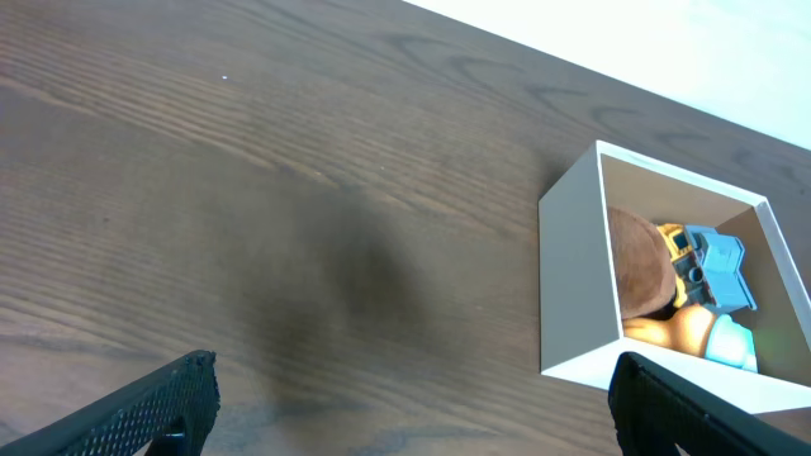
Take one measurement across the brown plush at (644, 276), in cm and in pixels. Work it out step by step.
True size ≈ 8.1 cm
Edges: (635, 214), (650, 311)
Size in pixels = sqrt((650 - 635)^2 + (311 - 214)^2) = 98 px
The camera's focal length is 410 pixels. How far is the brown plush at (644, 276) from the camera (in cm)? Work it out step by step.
Depth = focal length * true size / size in pixels = 410 * 8.1 / 98 = 33.9 cm
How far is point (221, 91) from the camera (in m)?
0.408
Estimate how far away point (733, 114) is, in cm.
63.4
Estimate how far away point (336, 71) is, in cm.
46.7
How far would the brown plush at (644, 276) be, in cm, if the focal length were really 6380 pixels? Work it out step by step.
Depth = focal length * true size / size in pixels = 6380 * 8.1 / 98 = 527.3 cm
